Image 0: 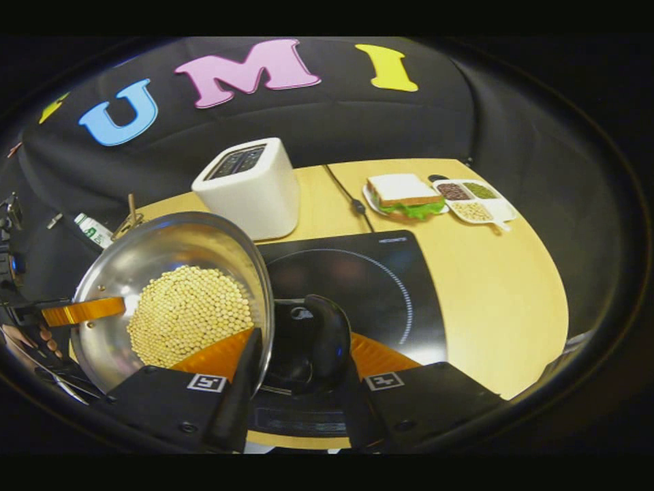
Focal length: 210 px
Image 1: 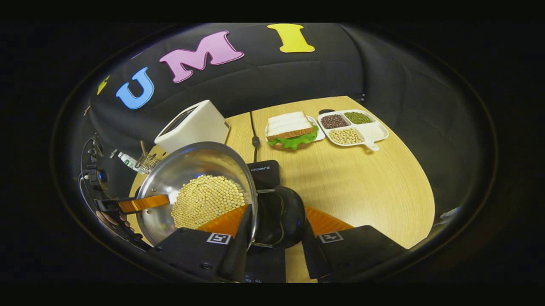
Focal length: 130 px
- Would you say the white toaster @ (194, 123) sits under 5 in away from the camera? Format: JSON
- {"estimate": false}
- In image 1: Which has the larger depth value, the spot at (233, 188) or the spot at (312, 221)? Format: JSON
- {"estimate": "spot at (233, 188)"}
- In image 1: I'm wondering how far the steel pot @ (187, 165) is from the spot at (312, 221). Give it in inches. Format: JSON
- {"estimate_in": 9.4}
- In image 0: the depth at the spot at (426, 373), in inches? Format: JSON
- {"estimate_in": 2.5}
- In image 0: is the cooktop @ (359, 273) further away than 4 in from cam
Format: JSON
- {"estimate": true}
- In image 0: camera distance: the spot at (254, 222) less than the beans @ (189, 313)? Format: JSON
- {"estimate": false}
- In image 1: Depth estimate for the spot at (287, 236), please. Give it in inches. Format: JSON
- {"estimate_in": 3.7}
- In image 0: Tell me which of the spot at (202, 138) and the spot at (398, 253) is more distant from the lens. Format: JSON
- {"estimate": "spot at (202, 138)"}
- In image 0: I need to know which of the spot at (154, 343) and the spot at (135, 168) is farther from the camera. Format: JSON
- {"estimate": "spot at (135, 168)"}
